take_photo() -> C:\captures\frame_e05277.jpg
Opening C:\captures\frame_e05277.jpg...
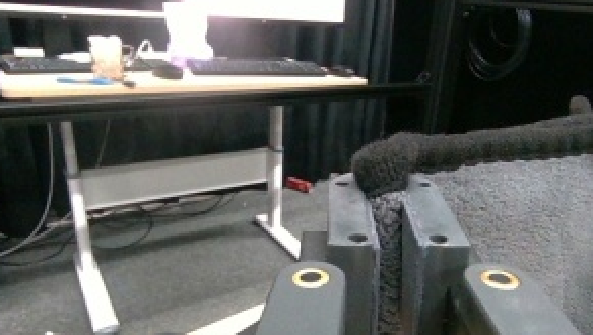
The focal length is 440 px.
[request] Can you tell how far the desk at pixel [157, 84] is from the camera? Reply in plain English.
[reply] The desk at pixel [157, 84] has a depth from the camera of 1.18 m.
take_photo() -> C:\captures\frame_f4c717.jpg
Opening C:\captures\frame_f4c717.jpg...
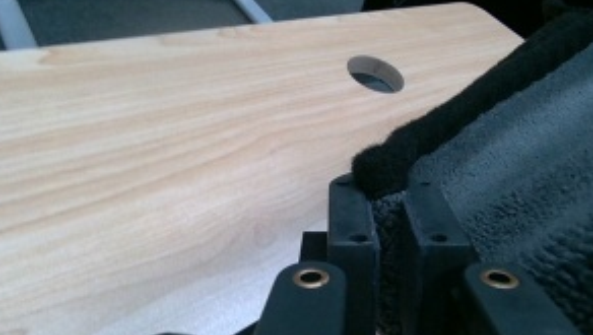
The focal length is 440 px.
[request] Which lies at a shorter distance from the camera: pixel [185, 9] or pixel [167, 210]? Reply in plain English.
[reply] Of pixel [185, 9] and pixel [167, 210], the one in front from the camera's view is pixel [167, 210].
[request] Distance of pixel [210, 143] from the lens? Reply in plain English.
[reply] From where the picture was taken, pixel [210, 143] is about 0.26 m away.
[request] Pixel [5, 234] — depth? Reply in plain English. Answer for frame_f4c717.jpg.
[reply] Judging by eye, pixel [5, 234] is 0.20 m from the camera.
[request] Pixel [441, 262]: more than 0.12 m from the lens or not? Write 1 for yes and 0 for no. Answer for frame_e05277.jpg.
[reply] 0
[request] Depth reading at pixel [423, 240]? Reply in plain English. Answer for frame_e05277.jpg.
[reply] The z-distance from the camera to pixel [423, 240] is 0.08 m.
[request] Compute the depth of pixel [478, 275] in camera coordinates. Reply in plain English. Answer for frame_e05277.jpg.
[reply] Pixel [478, 275] appears at a camera distance of 0.07 m.
